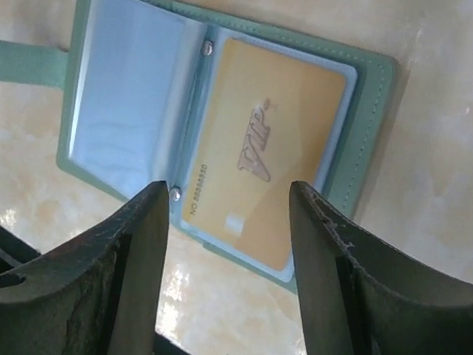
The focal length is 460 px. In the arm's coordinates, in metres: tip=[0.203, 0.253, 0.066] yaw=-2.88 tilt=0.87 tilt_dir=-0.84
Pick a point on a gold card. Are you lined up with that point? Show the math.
Gold card: pixel (276, 93)
Going straight down, the gripper lands at: (282, 166)
Error right in the image: about -0.004 m
Error up in the image: about 0.029 m
Image right, in the arm's axes = (cos(yaw), sin(yaw)) = (cos(-2.88), sin(-2.88)) = (-0.966, -0.259)
Image up, in the arm's axes = (-sin(yaw), cos(yaw)) = (0.259, -0.966)
Move = error right * image right + error up * image up = -0.004 * (-0.966, -0.259) + 0.029 * (0.259, -0.966) = (0.011, -0.027) m
New position = tip + move = (0.203, 0.253) + (0.011, -0.027) = (0.214, 0.226) m
Distance to move = sqrt(0.011^2 + (-0.027)^2) = 0.029 m
Lined up (within 0.02 m)? 0.029 >= 0.02, so no
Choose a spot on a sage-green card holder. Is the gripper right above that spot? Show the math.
Sage-green card holder: pixel (156, 77)
Going straight down, the gripper lands at: (282, 166)
Error right in the image: about -0.062 m
Error up in the image: about 0.034 m
Image right, in the arm's axes = (cos(yaw), sin(yaw)) = (cos(-2.88), sin(-2.88)) = (-0.966, -0.259)
Image up, in the arm's axes = (-sin(yaw), cos(yaw)) = (0.259, -0.966)
Move = error right * image right + error up * image up = -0.062 * (-0.966, -0.259) + 0.034 * (0.259, -0.966) = (0.069, -0.017) m
New position = tip + move = (0.203, 0.253) + (0.069, -0.017) = (0.272, 0.236) m
Distance to move = sqrt(0.069^2 + (-0.017)^2) = 0.071 m
Lined up (within 0.02 m)? 0.071 >= 0.02, so no
